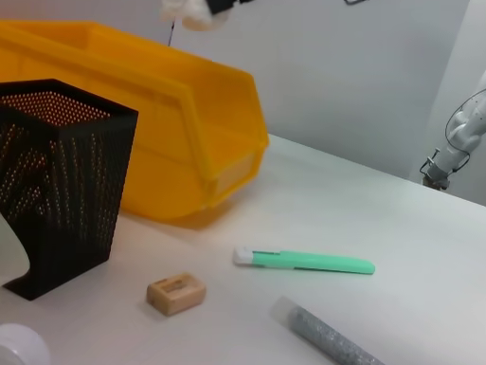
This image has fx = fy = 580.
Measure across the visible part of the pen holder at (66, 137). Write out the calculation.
Physical size: about 12.8 cm
Opposite edges: (68, 85), (68, 280)
Size in pixels = 280 - 85 = 195 px
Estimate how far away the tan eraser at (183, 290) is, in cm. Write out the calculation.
Physical size: about 3.6 cm
Opposite edges: (150, 303), (203, 283)
Size in pixels = sqrt((203 - 150)^2 + (303 - 283)^2) = 57 px
Distance from the camera = focal length * physical size / size in pixels = 580 * 3.6 / 57 = 36.6 cm
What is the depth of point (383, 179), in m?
0.771
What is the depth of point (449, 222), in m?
0.675
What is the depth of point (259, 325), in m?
0.377
